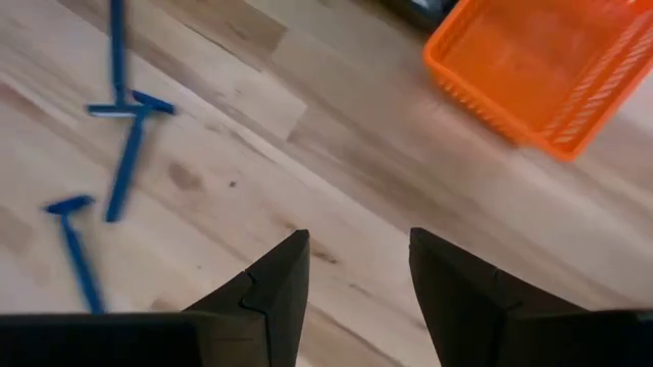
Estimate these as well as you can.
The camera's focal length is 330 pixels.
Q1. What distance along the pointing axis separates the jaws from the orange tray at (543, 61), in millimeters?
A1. About 172 mm, forward only.

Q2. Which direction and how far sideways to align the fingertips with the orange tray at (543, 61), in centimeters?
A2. For the orange tray at (543, 61): 15 cm right.

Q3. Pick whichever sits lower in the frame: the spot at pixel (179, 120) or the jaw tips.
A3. In the frame, the jaw tips appear lower than the spot at pixel (179, 120).

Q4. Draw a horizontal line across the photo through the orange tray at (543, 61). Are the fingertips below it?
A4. Yes.

